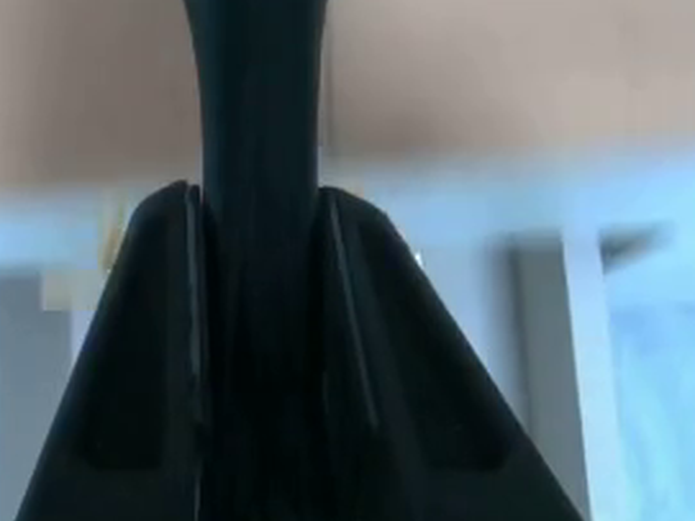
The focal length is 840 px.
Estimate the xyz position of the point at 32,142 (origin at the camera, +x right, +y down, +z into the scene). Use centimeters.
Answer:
(-7.5, -2.8, 18.9)

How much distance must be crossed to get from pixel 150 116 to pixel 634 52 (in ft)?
0.350

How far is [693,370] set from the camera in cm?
91.3

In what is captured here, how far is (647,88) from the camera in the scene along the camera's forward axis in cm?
18.9

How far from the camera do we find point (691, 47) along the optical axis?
0.190 meters

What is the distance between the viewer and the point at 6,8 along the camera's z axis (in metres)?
0.194

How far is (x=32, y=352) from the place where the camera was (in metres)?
0.468

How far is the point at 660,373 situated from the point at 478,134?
2.589ft

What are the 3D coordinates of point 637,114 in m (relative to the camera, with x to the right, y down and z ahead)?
(0.059, -0.031, 0.189)

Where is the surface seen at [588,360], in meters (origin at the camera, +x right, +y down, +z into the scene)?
(0.113, 0.048, 0.433)

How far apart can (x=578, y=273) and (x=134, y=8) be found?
30.0 cm

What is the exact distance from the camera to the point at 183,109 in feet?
0.628

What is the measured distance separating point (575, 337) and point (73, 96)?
0.309 metres

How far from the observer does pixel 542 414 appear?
50.2 centimetres

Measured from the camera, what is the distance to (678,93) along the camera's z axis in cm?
18.9

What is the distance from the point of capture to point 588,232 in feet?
1.309
